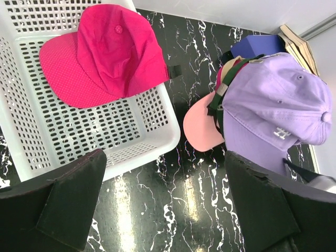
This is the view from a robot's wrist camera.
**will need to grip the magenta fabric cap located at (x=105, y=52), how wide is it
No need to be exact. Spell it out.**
Twenty-two centimetres.

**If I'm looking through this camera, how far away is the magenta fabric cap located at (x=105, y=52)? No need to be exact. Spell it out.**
Forty-two centimetres.

